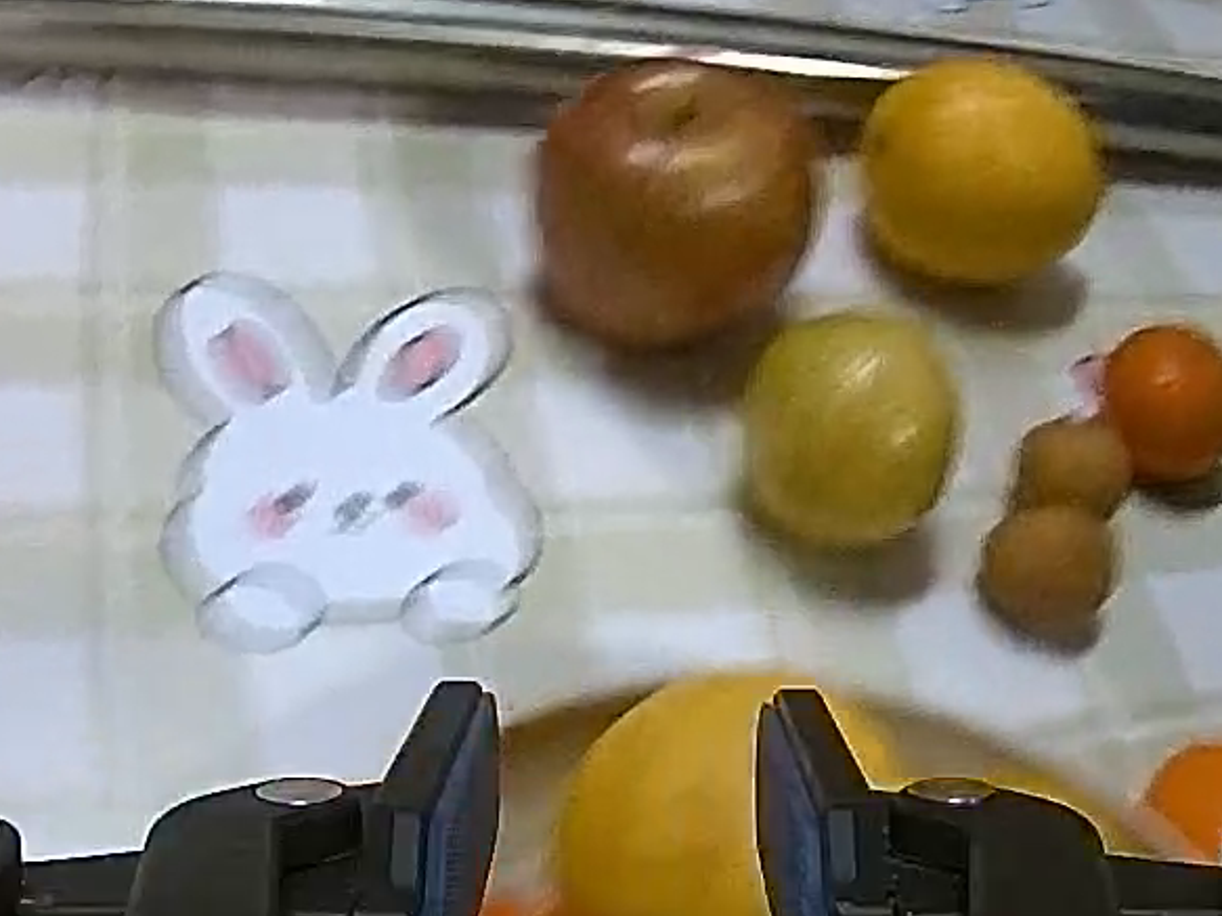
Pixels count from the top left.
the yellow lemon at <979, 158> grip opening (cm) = 6
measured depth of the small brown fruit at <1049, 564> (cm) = 31
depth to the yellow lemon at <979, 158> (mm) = 367
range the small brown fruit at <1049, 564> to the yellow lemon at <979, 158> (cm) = 10
